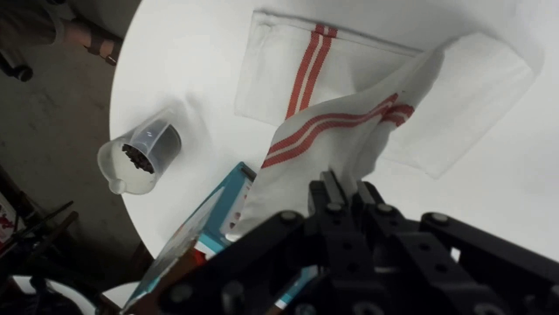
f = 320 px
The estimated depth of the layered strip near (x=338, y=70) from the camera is 37.7cm.
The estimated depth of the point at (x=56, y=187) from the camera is 178.0cm.
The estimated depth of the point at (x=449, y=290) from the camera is 7.9cm.
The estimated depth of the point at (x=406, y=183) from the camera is 43.7cm.
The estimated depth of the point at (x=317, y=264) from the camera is 12.5cm.
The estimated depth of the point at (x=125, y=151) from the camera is 42.0cm.
